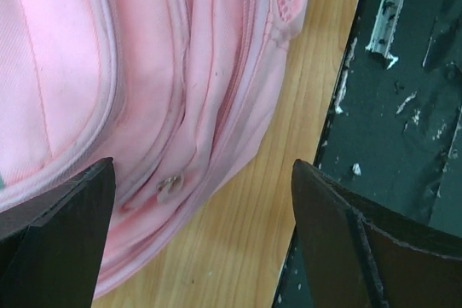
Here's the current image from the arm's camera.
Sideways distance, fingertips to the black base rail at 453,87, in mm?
right by 131

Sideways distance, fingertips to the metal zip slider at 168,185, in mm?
left by 16

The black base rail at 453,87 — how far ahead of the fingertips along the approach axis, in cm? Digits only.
5.6

